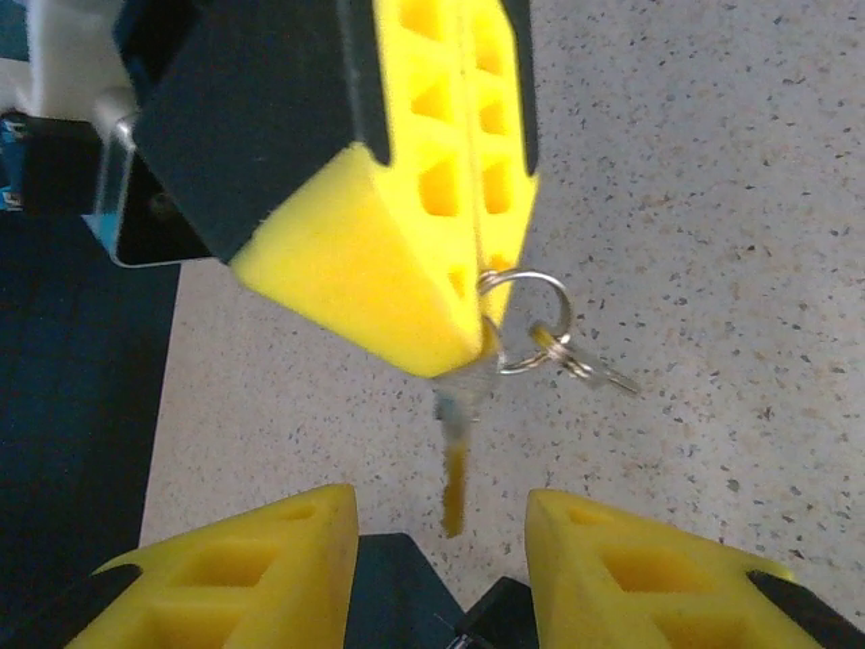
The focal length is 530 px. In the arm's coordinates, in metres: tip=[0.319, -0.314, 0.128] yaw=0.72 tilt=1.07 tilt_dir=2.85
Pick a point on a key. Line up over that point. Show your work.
Key: pixel (461, 388)
Where the gripper would land: (689, 521)
Offset right in the image ~ 0.011 m, ignoring height (the point only appears left of the landing spot because of the viewpoint)
Offset up in the image ~ 0.020 m
Image right, in the arm's axes = (cos(yaw), sin(yaw)) = (cos(0.72), sin(0.72)) = (0.752, 0.659)
Image up, in the arm's axes = (-sin(yaw), cos(yaw)) = (-0.659, 0.752)
Move = offset right * image right + offset up * image up = 0.011 * (0.752, 0.659) + 0.020 * (-0.659, 0.752) = (-0.005, 0.022) m
Goal = tip + move = (0.319, -0.314) + (-0.005, 0.022) = (0.314, -0.292) m
Length of the move = sqrt((-0.005)**2 + 0.022**2) = 0.023 m
Lined up before moving (within 0.02 m)? 0.023 >= 0.02, so no
